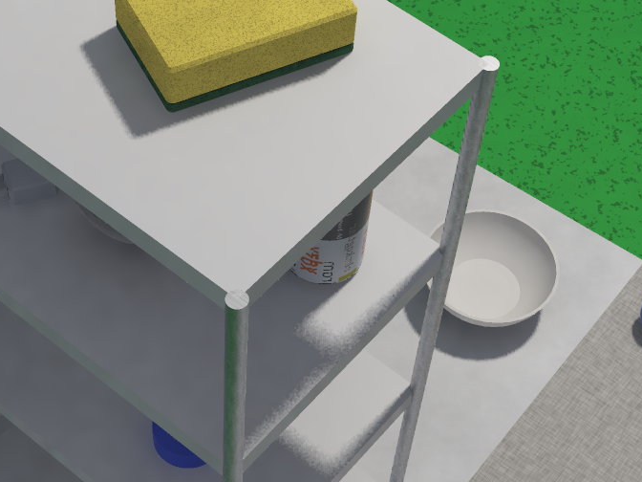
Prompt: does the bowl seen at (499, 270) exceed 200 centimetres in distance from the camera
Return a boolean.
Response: false

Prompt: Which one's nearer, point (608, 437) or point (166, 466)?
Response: point (166, 466)

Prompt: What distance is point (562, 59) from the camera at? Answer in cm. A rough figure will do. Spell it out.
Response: two hundred seventy-eight centimetres

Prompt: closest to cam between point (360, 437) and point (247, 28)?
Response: point (247, 28)

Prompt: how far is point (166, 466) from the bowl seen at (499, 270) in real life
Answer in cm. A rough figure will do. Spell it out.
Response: forty-seven centimetres

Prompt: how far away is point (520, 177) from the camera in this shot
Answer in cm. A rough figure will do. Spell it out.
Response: two hundred sixty centimetres

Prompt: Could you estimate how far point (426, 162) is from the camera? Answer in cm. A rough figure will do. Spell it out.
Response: one hundred forty-seven centimetres

